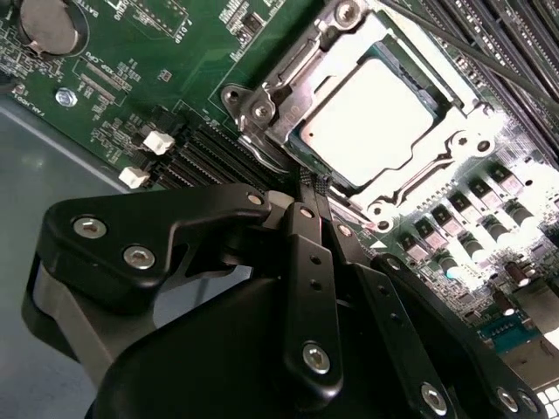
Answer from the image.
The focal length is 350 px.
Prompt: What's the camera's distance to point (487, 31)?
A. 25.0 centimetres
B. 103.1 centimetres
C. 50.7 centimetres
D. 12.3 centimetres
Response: D. 12.3 centimetres

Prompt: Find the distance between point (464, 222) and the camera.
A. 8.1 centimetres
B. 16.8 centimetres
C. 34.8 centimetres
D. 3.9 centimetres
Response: B. 16.8 centimetres

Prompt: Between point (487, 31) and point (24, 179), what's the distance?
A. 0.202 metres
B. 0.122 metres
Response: A. 0.202 metres

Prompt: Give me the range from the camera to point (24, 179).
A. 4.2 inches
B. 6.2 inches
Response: B. 6.2 inches

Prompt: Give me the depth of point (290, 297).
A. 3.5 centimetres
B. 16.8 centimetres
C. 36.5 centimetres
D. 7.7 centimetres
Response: D. 7.7 centimetres

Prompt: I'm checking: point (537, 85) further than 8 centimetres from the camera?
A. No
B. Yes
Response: B. Yes

